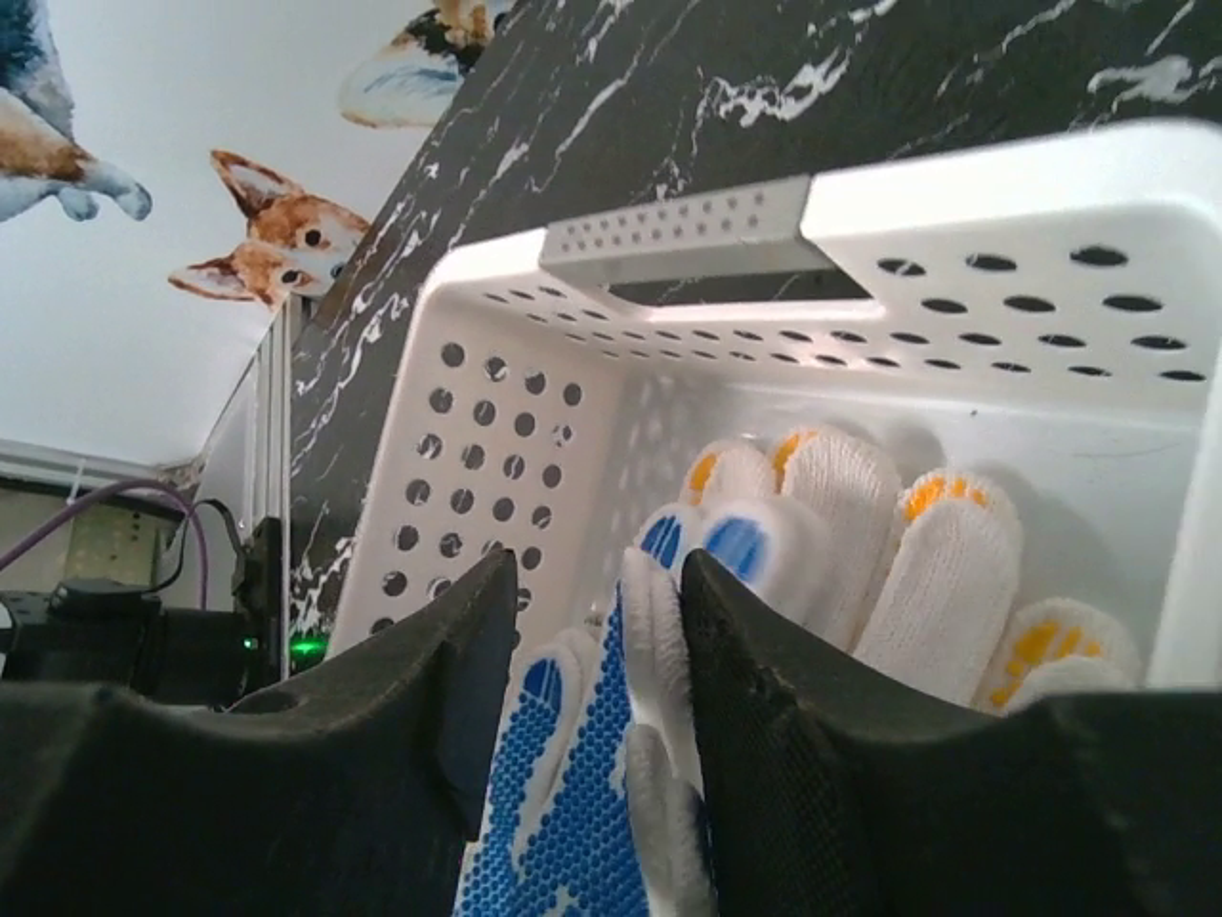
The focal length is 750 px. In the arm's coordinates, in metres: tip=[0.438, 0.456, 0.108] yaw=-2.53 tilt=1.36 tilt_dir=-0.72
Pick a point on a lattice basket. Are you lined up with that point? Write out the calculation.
Lattice basket: at (1028, 344)
Where the gripper would land, going straight down: (817, 618)
Error right in the image ≈ 0.074 m
Error up in the image ≈ 0.035 m
Image right, in the arm's axes = (cos(yaw), sin(yaw)) = (cos(-2.53), sin(-2.53)) = (-0.819, -0.574)
Image up, in the arm's axes = (-sin(yaw), cos(yaw)) = (0.574, -0.819)
Move = error right · image right + error up · image up = 0.074 · (-0.819, -0.574) + 0.035 · (0.574, -0.819) = (-0.041, -0.071) m
New position = tip + move = (0.438, 0.456) + (-0.041, -0.071) = (0.397, 0.385) m
Length of the move = √((-0.041)² + (-0.071)²) = 0.082 m
Lined up (within 0.02 m)? 0.082 ≥ 0.02, so no
